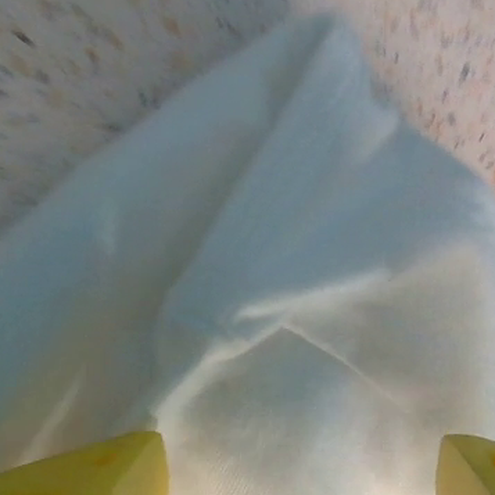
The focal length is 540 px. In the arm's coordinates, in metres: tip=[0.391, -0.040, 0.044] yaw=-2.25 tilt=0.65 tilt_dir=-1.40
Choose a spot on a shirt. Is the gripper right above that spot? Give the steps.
Shirt: at (308, 334)
Spot straight below the gripper: (268, 438)
Error right in the picture ≈ 0.009 m
Error up in the picture ≈ 0.020 m
Picture right, in the arm's axes = (cos(yaw), sin(yaw)) = (cos(-2.25), sin(-2.25)) = (-0.628, -0.778)
Picture up, in the arm's axes = (-sin(yaw), cos(yaw)) = (0.778, -0.628)
Move = error right · picture right + error up · picture up = 0.009 · (-0.628, -0.778) + 0.020 · (0.778, -0.628) = (0.010, -0.020) m
Target = tip + move = (0.391, -0.040) + (0.010, -0.020) = (0.401, -0.060) m
Length of the move = √(0.010² + (-0.020)²) = 0.022 m
Lined up (within 0.02 m)? 0.022 ≥ 0.02, so no
